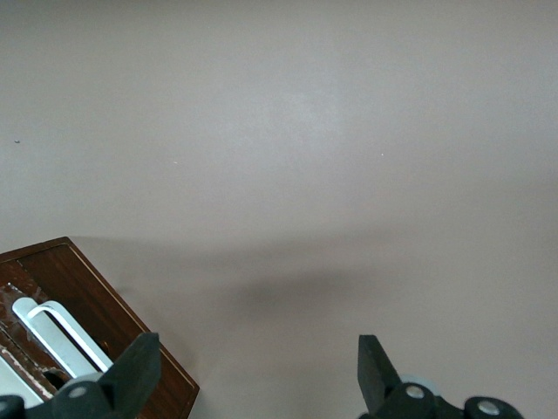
1. The surface at (199, 402) is how far from the camera? (Unit: millimeters) Tell me briefly.
About 645 millimeters.
2. quick q: the surface at (91, 222) under 300 millimeters from the cam? True or false?
false
3. Now determine: the surface at (376, 348) or the surface at (430, 171), which is farther from the camera? Answer in a sentence.
The surface at (430, 171) is farther.
4. Can you tell how far the surface at (274, 322) is from the camera? (Unit: millimeters) Answer in a sentence.
The camera is 620 millimeters from the surface at (274, 322).
5. depth from camera for the surface at (292, 175)
(Unit: millimeters) Tell me briefly.
Depth: 582 millimeters.
6. How far from the camera would you say the surface at (19, 236) is? (Unit: millimeters) Answer in a sentence.
It's 598 millimeters away.
